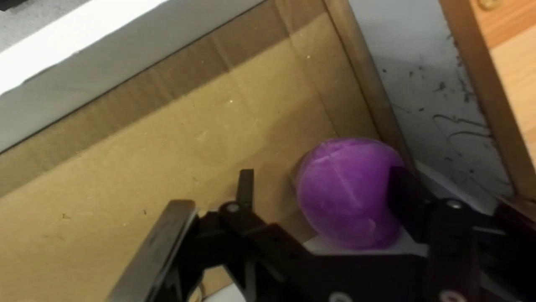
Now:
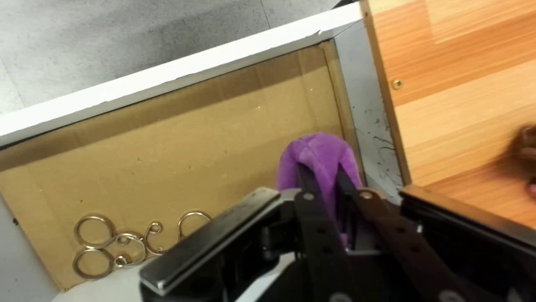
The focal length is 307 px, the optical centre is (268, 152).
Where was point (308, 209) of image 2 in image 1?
on the gripper
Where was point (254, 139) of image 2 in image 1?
[234, 152]
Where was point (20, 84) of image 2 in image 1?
out of view
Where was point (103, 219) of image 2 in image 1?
out of view
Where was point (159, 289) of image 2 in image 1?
on the gripper
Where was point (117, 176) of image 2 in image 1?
[40, 247]
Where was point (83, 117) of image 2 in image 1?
out of view
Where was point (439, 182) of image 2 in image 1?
out of view
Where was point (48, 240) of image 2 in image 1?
out of view
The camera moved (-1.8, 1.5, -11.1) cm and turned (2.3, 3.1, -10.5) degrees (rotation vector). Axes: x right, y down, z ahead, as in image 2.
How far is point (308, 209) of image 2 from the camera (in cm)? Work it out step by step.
In image 1: it moves with the camera, so can't triangulate
Depth by eye ≈ 11.7 cm
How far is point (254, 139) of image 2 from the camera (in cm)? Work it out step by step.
In image 1: (234, 152)
Lens distortion: small
Corrected for the turn = (234, 152) rotated by (-2.3, -3.1, 10.5) degrees = (217, 157)
Shift in x = 217 - 254 = -37 px
Pixels from centre = 217 - 268 = -51 px
Depth = (focal length × move right - pixels from centre × move ahead) / shift = (307 × (-1.8) - (-51) × (-11.1)) / (-37) = (-552.6 - 566.1) / (-37) = -1118.7 / (-37) = 30.2 cm
